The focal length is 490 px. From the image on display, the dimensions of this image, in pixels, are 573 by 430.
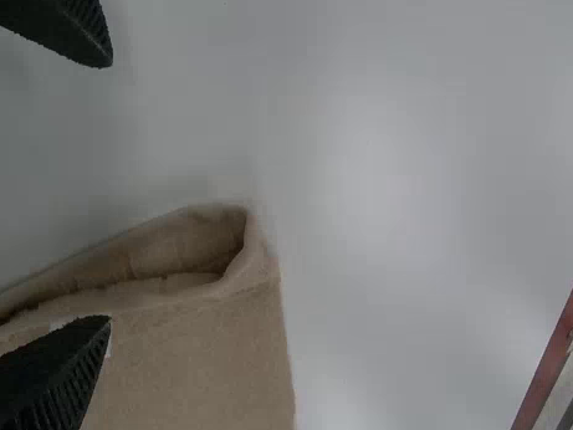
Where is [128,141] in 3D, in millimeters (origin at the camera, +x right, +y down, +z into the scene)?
(-73, -35, 228)

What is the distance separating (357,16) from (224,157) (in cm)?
10.2

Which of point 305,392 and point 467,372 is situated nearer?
point 305,392

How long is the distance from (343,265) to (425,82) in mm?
140

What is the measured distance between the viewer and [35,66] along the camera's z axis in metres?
0.192

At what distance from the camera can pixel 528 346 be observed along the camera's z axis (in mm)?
630

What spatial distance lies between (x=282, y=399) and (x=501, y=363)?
0.359 metres

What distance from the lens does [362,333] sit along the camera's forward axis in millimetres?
416

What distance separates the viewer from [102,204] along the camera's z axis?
0.239 meters

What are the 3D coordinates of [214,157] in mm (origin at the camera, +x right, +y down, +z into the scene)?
(-37, -30, 255)

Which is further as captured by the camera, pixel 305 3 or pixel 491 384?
pixel 491 384

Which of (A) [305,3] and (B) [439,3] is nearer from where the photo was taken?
(A) [305,3]

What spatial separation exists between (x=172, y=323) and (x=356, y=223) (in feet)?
0.448

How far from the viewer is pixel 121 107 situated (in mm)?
217

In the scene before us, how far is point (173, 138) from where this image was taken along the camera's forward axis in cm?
23.8

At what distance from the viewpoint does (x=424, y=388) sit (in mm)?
536

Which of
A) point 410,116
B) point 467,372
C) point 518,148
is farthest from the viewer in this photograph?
point 467,372

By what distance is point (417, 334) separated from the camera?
46.4cm

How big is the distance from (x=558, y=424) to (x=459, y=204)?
515.8cm

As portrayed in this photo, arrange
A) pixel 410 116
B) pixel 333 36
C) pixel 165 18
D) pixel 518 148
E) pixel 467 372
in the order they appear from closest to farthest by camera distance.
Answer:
pixel 165 18
pixel 333 36
pixel 410 116
pixel 518 148
pixel 467 372

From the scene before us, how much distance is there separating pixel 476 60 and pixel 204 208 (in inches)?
7.87

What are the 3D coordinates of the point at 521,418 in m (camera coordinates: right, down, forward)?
(1.867, 1.614, 3.857)

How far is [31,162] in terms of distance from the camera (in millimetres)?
212
